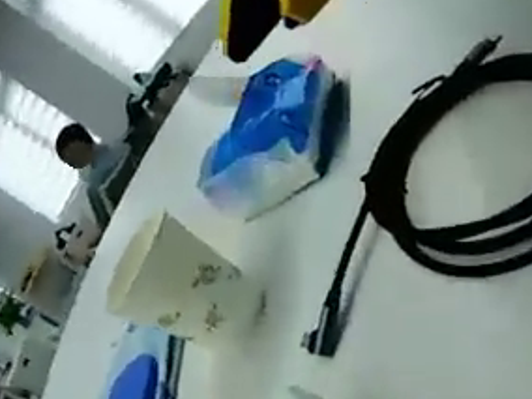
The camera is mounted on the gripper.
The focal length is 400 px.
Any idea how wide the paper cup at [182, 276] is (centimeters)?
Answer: 5.7 centimetres
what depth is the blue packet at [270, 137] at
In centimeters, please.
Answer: 28.2 centimetres
